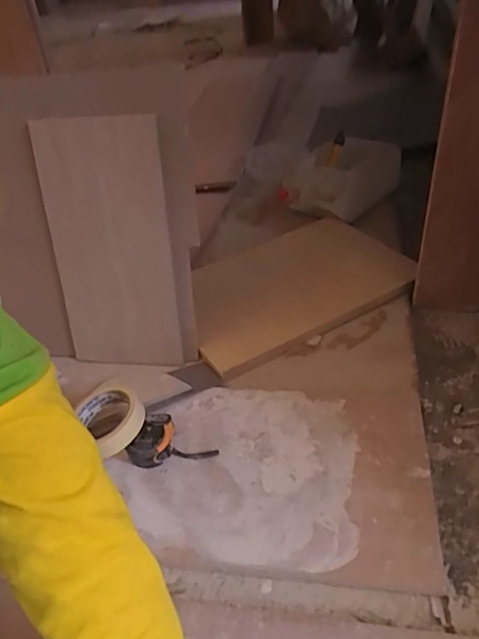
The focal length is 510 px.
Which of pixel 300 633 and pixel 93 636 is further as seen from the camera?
pixel 300 633

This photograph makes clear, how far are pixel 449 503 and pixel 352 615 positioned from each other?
16.7 cm

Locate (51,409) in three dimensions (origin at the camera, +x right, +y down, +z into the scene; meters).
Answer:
(-0.117, 0.056, 0.317)

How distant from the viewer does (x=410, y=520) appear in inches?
21.40

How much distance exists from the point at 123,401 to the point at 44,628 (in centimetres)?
38.1

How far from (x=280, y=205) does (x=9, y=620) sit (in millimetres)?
898

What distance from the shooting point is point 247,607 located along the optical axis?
0.504 metres

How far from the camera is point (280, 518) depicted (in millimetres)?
561

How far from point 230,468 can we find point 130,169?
400 millimetres

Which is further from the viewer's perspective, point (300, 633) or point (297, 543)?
point (297, 543)

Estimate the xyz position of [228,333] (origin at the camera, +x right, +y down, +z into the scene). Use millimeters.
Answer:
(-20, 25, 918)

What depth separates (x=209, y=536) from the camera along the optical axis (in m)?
0.552

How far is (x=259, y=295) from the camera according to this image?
0.927 metres

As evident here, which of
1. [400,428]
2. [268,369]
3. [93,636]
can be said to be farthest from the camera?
[268,369]

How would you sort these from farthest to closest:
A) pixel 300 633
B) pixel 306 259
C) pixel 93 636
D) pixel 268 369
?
1. pixel 306 259
2. pixel 268 369
3. pixel 300 633
4. pixel 93 636

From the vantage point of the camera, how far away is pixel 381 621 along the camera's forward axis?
0.482 m

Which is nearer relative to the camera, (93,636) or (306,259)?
(93,636)

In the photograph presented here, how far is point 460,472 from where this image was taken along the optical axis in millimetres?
598

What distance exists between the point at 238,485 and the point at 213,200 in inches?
31.59

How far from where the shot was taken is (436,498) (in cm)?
57.7

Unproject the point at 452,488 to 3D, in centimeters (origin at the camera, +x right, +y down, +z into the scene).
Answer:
(24.3, 19.3, 58.2)

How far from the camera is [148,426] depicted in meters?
0.638

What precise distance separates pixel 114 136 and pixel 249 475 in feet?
1.491
